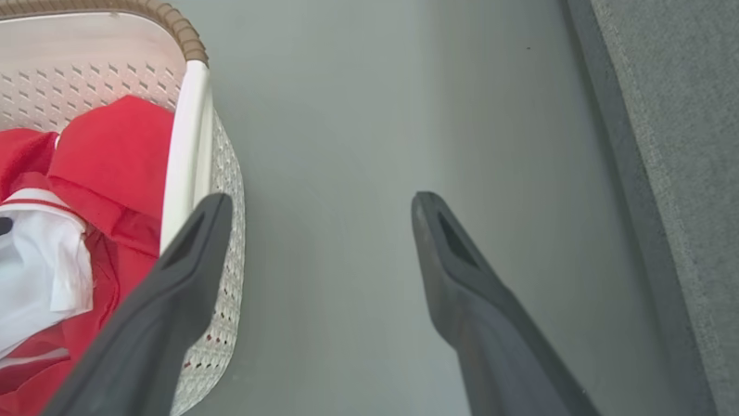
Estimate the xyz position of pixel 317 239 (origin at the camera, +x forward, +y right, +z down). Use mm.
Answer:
(323, -37, 22)

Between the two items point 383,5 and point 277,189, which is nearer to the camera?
point 277,189

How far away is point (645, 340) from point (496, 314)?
26.2 centimetres

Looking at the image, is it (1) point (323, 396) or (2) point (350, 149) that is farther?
(2) point (350, 149)

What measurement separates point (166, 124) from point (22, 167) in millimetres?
108

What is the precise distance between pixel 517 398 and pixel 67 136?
12.15 inches

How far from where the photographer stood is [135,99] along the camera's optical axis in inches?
11.32

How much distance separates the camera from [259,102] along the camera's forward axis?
367 mm

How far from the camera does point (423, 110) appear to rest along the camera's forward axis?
1.158ft

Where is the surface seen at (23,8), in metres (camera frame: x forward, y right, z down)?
(0.231, -0.192, -0.111)

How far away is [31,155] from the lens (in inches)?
11.50

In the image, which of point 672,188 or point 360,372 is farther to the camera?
point 360,372

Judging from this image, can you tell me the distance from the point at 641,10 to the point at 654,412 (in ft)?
0.735

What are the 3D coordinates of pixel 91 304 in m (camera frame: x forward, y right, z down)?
(0.257, -0.164, 0.057)

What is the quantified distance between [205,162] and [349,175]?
0.162 m

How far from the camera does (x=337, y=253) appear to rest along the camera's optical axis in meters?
0.319

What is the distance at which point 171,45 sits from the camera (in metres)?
0.231

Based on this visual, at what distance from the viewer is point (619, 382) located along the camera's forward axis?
0.281 m

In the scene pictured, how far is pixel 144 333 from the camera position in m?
0.071

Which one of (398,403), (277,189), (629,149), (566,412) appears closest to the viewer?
(566,412)

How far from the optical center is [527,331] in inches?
3.02

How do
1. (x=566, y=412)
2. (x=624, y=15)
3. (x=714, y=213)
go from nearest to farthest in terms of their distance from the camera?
1. (x=566, y=412)
2. (x=714, y=213)
3. (x=624, y=15)

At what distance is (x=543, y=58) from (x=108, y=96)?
32.3cm
